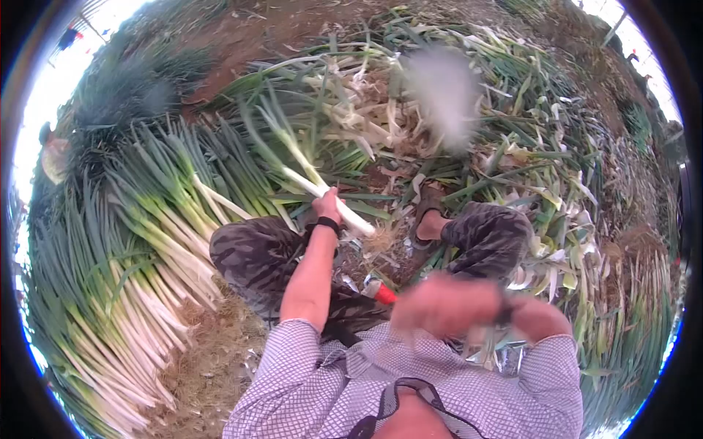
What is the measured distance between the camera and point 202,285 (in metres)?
0.587

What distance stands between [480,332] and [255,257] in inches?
16.66

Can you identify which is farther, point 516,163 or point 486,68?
point 486,68

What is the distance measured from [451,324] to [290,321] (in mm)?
230

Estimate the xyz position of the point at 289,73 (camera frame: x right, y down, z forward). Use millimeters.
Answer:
(-307, -723, 924)

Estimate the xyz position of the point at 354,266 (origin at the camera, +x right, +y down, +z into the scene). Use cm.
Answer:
(1.5, 18.0, 84.1)

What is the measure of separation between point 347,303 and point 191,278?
0.522m

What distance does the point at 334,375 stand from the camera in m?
0.247

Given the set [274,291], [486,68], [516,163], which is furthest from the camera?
[486,68]

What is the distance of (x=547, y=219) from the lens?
20.24 inches

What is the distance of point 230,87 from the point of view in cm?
93.8

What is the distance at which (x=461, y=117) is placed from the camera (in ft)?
2.682

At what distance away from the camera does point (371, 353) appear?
0.331 m

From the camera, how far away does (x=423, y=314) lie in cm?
24.9

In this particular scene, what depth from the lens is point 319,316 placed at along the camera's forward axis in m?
0.356

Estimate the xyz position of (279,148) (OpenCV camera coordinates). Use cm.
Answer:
(-27.8, -27.3, 82.5)

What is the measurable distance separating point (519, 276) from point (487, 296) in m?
0.393

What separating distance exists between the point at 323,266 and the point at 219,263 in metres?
0.214

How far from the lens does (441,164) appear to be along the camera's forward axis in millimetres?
839

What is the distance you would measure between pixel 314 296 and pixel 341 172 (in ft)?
1.982

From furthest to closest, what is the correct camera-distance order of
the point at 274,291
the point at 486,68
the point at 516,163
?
the point at 486,68, the point at 516,163, the point at 274,291

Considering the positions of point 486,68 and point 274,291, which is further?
point 486,68
